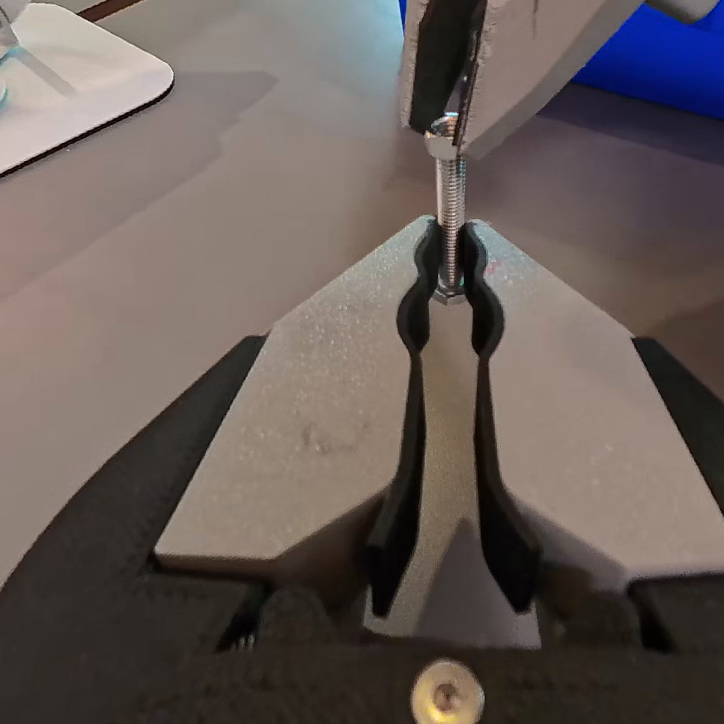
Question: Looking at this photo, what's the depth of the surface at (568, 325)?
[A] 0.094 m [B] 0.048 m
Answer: A

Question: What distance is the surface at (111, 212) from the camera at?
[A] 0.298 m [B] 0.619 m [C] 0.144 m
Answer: A

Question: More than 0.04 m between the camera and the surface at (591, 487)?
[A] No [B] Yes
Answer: B

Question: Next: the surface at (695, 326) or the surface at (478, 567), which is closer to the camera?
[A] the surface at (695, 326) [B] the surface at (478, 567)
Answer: B

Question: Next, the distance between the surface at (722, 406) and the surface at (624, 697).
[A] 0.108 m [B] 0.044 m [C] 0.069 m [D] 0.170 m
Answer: B

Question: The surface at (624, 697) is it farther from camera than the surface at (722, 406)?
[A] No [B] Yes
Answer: A

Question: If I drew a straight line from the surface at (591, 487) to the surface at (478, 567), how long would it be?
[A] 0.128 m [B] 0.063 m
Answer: A

